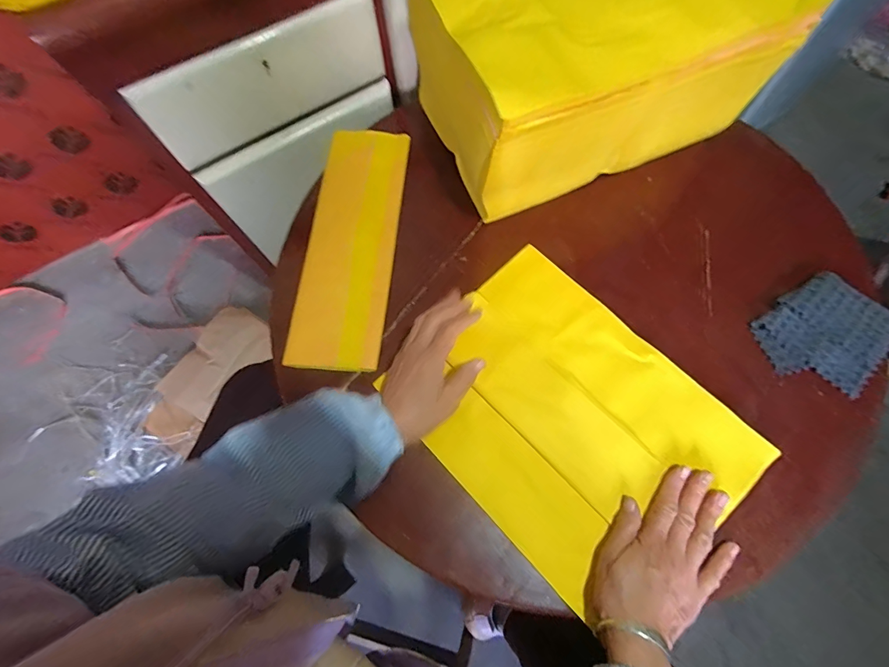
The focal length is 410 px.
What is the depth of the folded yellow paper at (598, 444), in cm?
45.1
